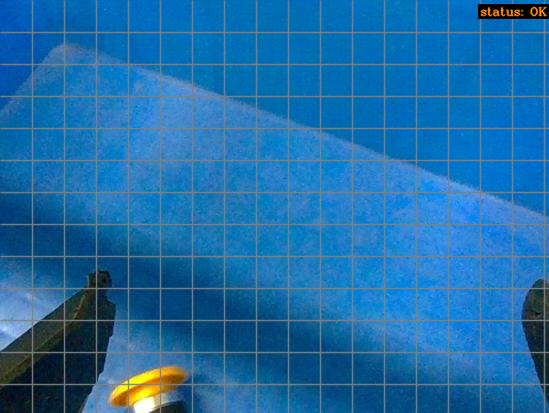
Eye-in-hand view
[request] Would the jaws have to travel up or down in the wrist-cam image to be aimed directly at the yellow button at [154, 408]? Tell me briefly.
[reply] Down, in the camera frame.
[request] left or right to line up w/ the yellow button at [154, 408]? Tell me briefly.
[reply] Looks like left.
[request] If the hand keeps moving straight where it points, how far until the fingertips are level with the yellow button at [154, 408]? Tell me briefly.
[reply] 0.070 m along the approach axis.
